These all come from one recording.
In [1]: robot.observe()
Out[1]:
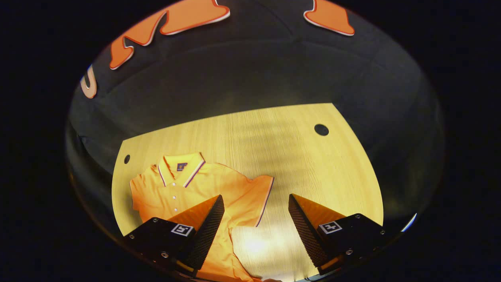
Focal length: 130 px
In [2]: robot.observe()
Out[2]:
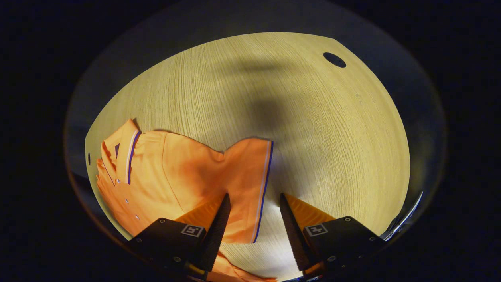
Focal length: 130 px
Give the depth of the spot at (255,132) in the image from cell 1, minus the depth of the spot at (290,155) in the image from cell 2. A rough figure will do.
28 centimetres

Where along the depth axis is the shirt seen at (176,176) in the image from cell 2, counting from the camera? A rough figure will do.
about 13 centimetres

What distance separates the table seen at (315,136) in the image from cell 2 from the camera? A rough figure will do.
about 14 centimetres

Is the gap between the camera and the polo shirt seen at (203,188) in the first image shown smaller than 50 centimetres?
yes

